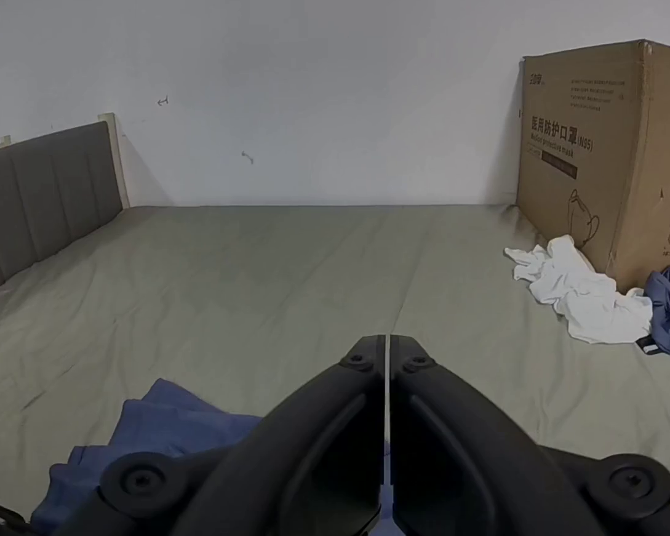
How much distance separates the camera from the spot at pixel (x=237, y=167)?

The spot at pixel (x=237, y=167) sits about 118.0 centimeters away.

For the log: distance between the spot at pixel (x=459, y=414) and the spot at pixel (x=122, y=108)?

Just about 152.2 centimeters.

What depth would a depth sensor at the camera report for the spot at pixel (x=257, y=8)?

Roughly 90.0 centimeters from the viewpoint.

Out of the spot at pixel (x=403, y=25) and the spot at pixel (x=96, y=298), which one is the farther away?

The spot at pixel (x=403, y=25), I'd say.

Compare the depth of the spot at pixel (x=103, y=196) and the spot at pixel (x=459, y=414); which is closer to the camera?

Should be the spot at pixel (x=459, y=414).

How far is the spot at pixel (x=122, y=108) from where the picture was taken?

About 113.9 centimeters from the camera.

What's the straight distance from the spot at pixel (x=96, y=298) over to the spot at pixel (x=237, y=167)?

Estimated: 68.3 centimeters.

